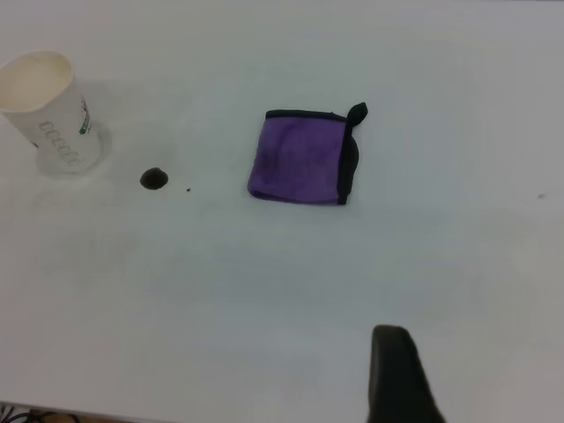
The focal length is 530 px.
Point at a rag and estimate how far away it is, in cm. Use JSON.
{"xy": [304, 156], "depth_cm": 59.5}
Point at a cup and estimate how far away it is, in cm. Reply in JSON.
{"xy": [49, 111], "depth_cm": 52.4}
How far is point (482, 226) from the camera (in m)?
0.54
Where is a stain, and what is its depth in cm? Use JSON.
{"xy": [155, 178], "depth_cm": 60.6}
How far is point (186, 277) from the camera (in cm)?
53.6
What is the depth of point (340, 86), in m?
0.66
